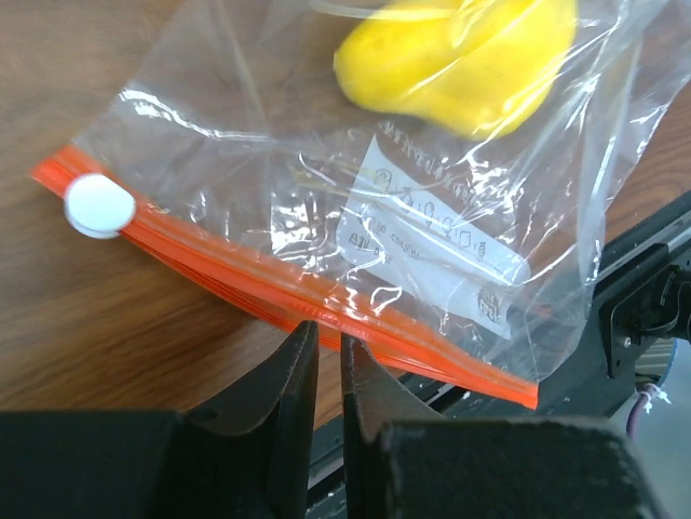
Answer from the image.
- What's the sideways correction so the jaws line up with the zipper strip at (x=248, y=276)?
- Left by 2.9 cm.
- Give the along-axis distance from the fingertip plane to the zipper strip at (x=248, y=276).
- 1.6 cm.
